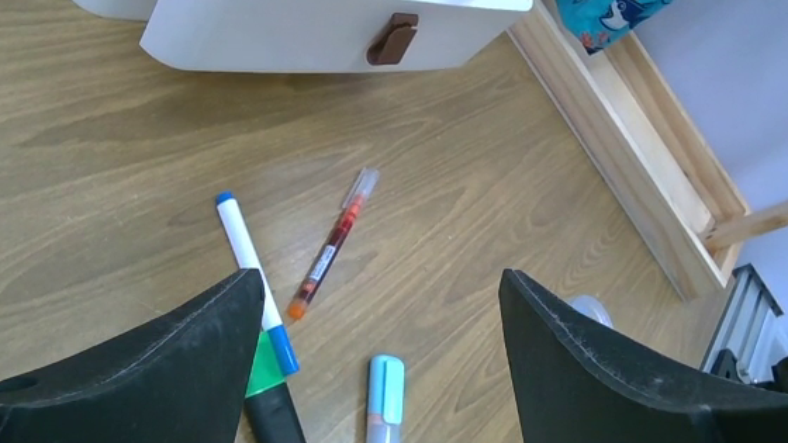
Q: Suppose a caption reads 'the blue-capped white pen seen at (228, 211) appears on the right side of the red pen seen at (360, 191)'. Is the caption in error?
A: Yes
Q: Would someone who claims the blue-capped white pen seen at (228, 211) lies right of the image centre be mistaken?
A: Yes
